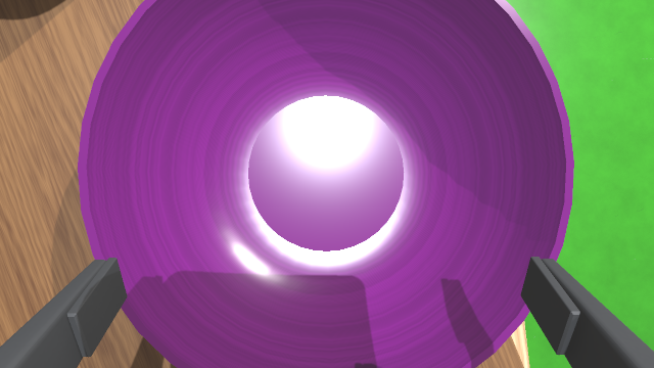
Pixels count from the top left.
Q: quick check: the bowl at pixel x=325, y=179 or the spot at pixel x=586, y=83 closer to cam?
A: the bowl at pixel x=325, y=179
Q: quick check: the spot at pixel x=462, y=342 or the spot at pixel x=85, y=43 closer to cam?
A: the spot at pixel x=462, y=342
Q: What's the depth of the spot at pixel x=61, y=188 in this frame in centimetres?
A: 19.6 centimetres
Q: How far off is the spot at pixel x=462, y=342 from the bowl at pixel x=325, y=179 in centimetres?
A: 9.0 centimetres
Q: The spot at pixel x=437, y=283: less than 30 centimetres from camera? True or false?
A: true
